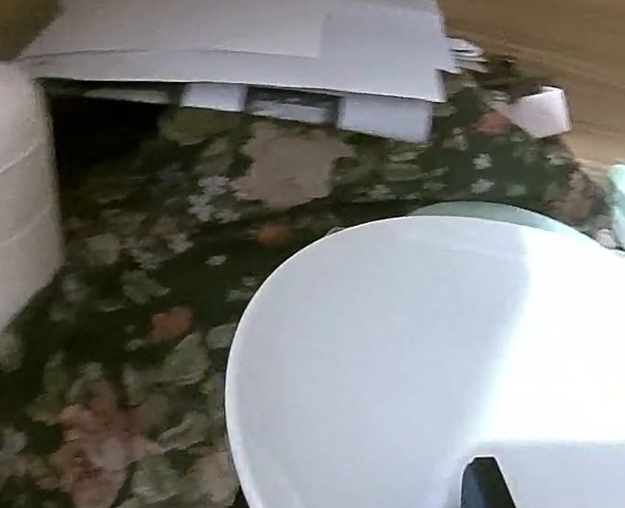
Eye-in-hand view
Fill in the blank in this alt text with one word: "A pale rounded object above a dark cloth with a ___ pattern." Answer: floral
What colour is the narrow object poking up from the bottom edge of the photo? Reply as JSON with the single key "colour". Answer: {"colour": "black"}
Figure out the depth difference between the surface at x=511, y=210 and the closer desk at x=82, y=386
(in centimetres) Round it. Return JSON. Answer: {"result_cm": 16}
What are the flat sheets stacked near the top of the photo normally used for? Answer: Writing or printing on
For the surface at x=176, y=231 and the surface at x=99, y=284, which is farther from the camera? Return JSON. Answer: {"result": "surface at x=176, y=231"}
